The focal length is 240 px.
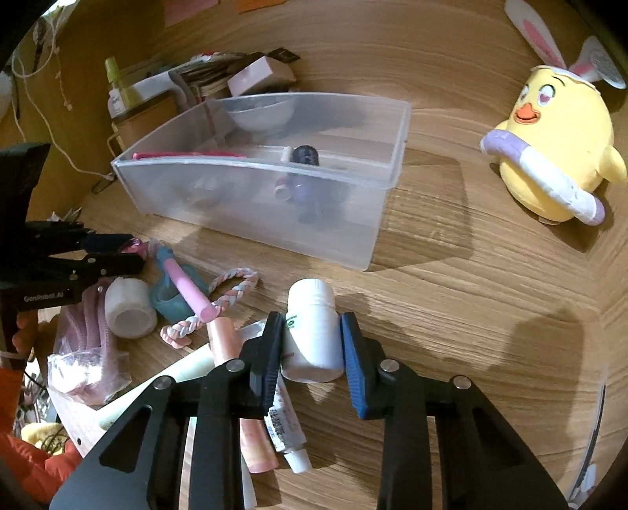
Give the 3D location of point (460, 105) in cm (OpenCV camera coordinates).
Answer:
(20.6, -21.0, 23.1)

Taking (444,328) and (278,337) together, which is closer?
(278,337)

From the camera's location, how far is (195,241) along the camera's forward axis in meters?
0.194

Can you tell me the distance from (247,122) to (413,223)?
9.35 inches

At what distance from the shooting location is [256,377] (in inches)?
2.88

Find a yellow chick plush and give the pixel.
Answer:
(557, 149)

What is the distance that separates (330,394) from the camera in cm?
11.3

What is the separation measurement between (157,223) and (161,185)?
0.210 ft

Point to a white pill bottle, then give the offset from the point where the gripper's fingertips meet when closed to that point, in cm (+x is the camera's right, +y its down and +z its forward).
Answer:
(312, 330), offset (0.0, -0.6, -2.6)

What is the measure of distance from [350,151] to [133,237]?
0.245 metres

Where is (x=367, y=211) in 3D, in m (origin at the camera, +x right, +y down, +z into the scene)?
(0.029, -0.025, 0.117)

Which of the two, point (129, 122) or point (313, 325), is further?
point (129, 122)

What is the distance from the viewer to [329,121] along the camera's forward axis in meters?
0.231

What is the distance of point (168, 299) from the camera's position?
13.4cm

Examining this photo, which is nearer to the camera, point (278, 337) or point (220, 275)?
point (278, 337)

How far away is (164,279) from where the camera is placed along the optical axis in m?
0.143

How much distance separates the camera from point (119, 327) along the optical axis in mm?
118

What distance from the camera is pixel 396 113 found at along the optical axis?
0.194 meters

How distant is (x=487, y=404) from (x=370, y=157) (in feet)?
0.830
